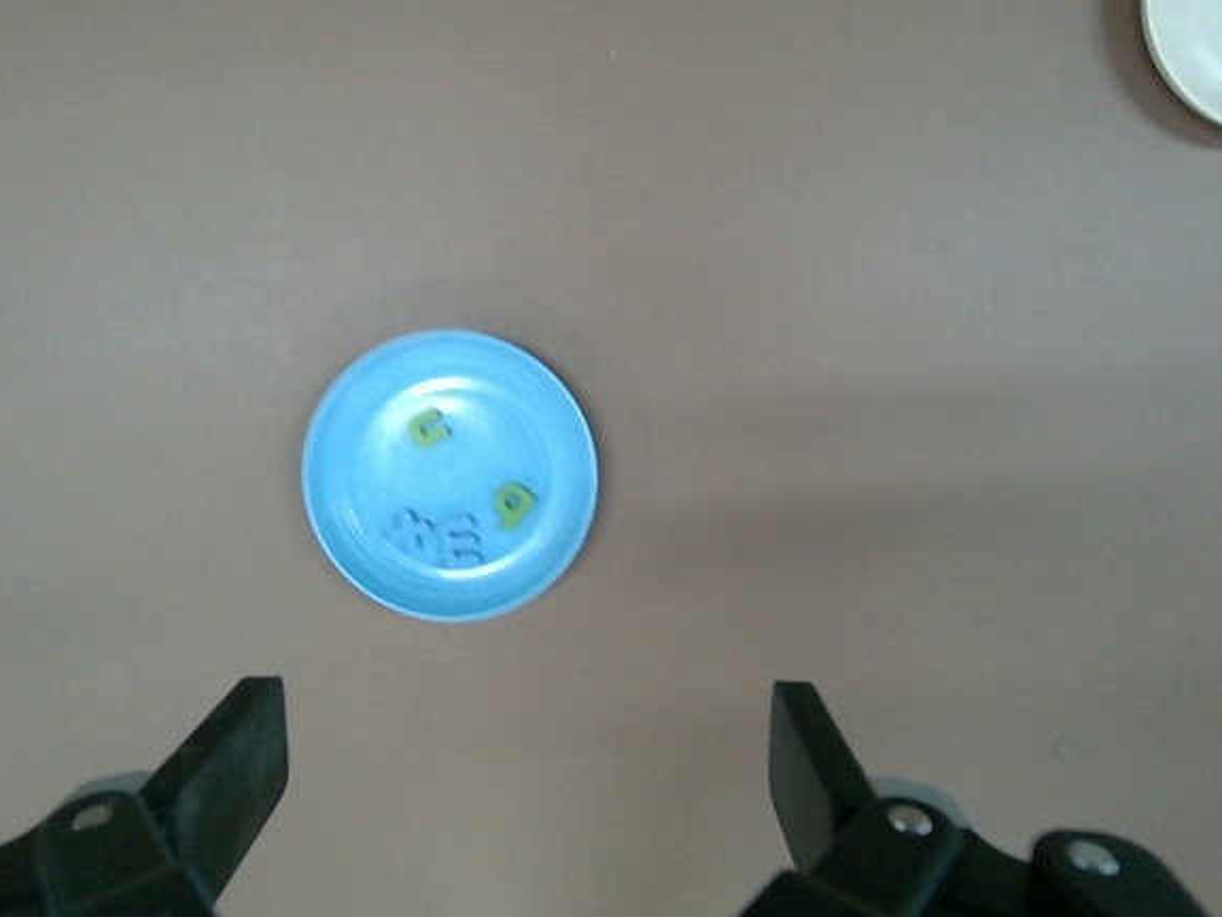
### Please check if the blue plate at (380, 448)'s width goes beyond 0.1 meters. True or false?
True

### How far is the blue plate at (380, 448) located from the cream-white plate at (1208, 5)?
~0.651 meters

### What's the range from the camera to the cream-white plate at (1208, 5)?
~0.565 meters

